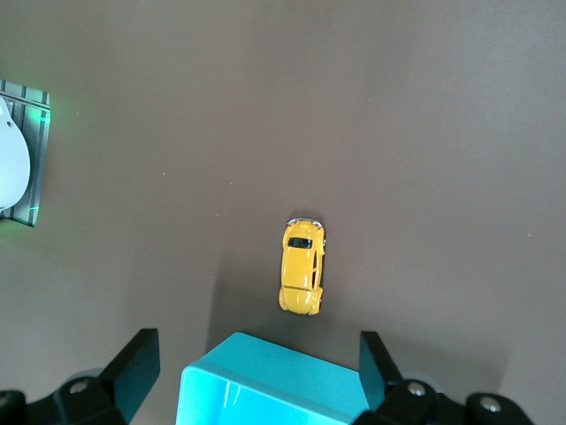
Can you work out the 3D position of the yellow beetle car relative to the camera? Please use x right, y down, z forward and give the numbers in cm.
[2.0, 2.6, 36.5]

